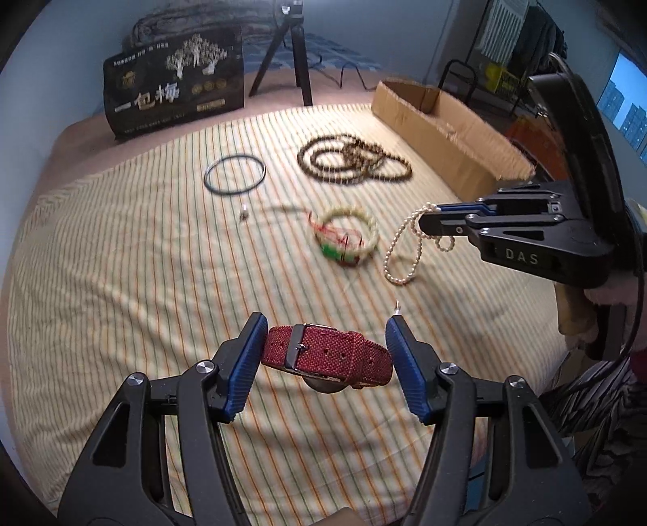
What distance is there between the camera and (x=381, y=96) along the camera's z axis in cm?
33.6

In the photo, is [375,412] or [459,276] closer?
[375,412]

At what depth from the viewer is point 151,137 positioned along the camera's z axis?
0.286 metres

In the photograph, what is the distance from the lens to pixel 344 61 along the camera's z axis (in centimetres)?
66.7

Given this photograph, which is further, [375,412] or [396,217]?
[396,217]

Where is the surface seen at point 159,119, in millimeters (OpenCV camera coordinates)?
(-262, -216, 287)

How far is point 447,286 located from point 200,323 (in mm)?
215

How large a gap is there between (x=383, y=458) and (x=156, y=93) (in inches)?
19.94

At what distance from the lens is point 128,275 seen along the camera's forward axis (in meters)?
0.172

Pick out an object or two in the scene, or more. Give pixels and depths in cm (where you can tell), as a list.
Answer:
- pearl necklace (404, 251)
- watch (327, 358): 8.9 cm

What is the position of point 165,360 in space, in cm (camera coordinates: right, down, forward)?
(-11.8, 7.7, 14.6)

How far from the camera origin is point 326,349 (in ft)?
0.297

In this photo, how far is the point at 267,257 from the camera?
0.673ft

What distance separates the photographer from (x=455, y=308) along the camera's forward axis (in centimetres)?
20.2

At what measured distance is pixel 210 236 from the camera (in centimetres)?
20.8

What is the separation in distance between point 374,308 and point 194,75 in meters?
0.408

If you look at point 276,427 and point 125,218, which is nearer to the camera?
point 276,427

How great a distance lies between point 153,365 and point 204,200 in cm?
16.3
